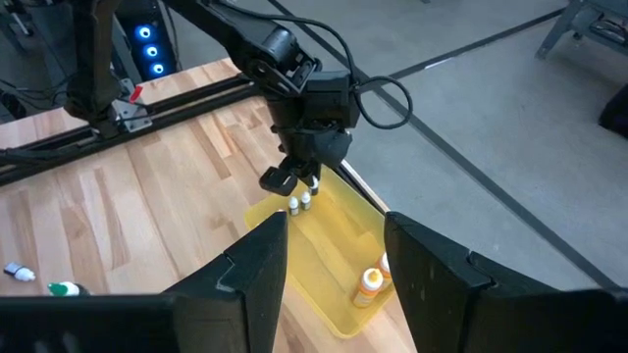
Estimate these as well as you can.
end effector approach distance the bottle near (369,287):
26.2 centimeters
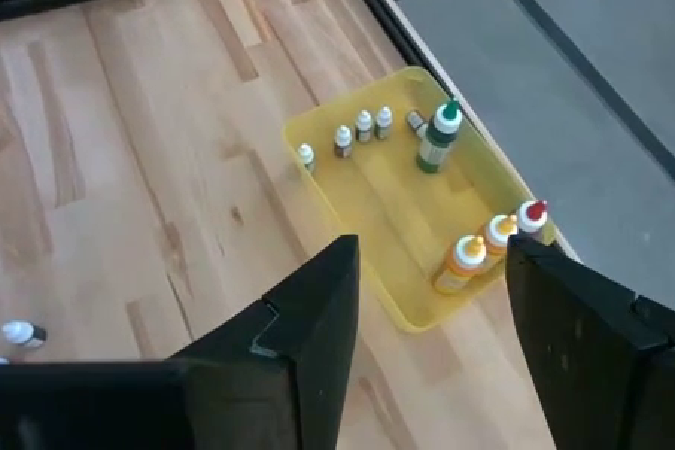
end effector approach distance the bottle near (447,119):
38.9 centimeters
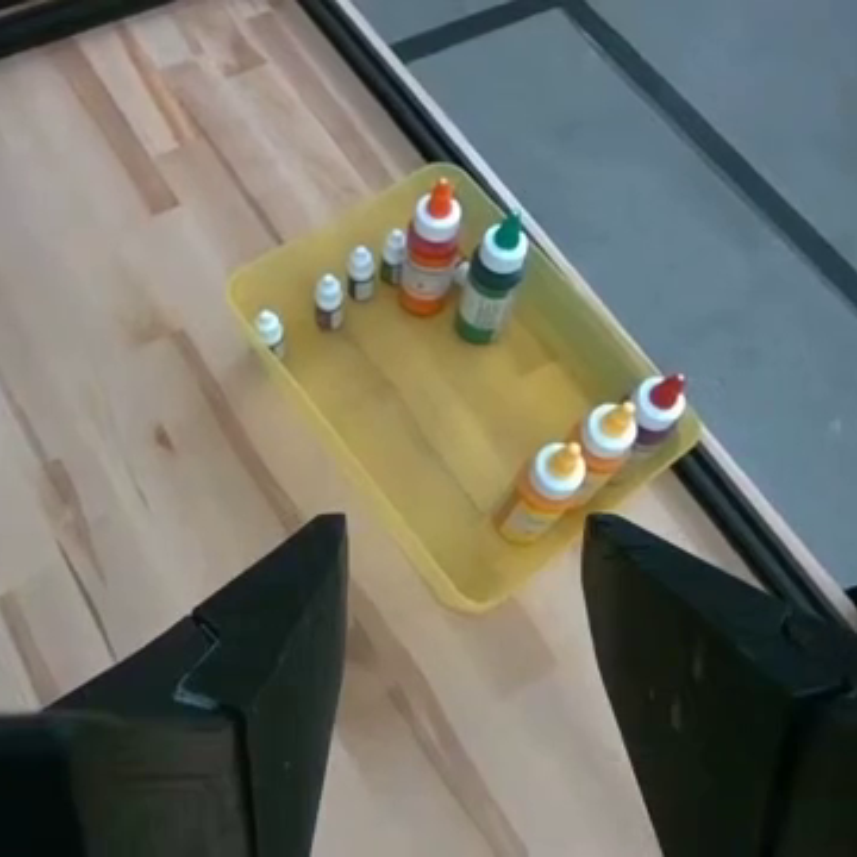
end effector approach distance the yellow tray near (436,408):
39.8 centimeters
